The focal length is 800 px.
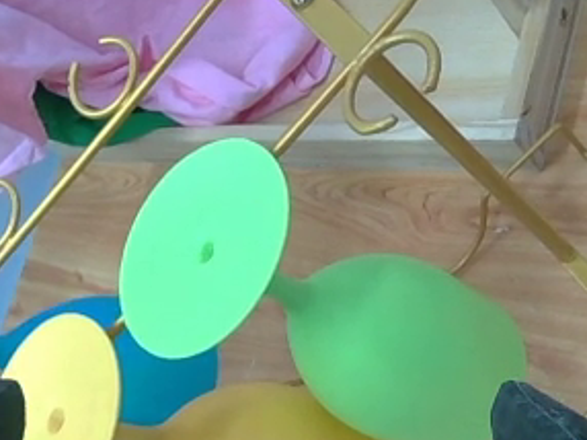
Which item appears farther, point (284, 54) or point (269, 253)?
point (284, 54)

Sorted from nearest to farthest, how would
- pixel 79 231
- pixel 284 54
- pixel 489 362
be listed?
pixel 489 362 < pixel 284 54 < pixel 79 231

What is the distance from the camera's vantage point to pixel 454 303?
321mm

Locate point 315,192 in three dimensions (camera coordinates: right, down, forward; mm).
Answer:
(19, -23, 701)

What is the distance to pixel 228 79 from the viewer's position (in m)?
0.732

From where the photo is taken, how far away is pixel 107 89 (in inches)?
30.02

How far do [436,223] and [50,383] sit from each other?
1.279 feet

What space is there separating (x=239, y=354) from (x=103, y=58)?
0.304m

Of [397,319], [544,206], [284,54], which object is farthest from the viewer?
[284,54]

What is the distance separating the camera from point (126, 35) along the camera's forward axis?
79.8 cm

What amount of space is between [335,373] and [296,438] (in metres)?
0.049

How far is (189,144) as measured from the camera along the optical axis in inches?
29.87

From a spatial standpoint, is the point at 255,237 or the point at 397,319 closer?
the point at 255,237

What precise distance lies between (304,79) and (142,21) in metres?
0.191

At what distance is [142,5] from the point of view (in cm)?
81.2

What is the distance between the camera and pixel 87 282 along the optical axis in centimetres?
84.8

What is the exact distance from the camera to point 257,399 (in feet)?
1.113

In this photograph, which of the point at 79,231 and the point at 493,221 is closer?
the point at 493,221

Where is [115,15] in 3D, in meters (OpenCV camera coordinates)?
(-0.172, -0.196, 0.793)

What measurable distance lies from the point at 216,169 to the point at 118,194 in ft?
2.055

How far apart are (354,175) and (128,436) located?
1.329 ft

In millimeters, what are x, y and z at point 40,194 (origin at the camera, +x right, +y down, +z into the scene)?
(-303, -29, 959)

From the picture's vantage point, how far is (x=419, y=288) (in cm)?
31.5
